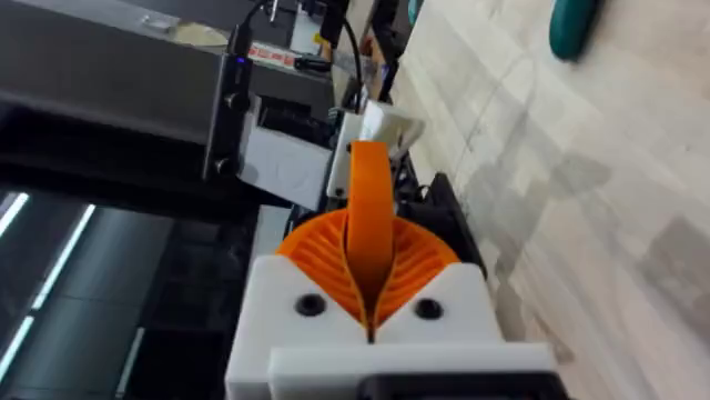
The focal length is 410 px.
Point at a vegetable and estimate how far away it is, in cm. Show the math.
Position in the image: (572, 26)
Edge pixels: (549, 24), (589, 32)
Span in pixels = sqrt((589 - 549)^2 + (32 - 24)^2) = 41 px
Real span ≈ 3.4 cm
Depth = focal length * real span / span in pixels = 410 * 3.4 / 41 = 34.0 cm
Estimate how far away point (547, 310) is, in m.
0.339
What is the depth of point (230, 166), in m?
0.389
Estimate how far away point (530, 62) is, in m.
0.433
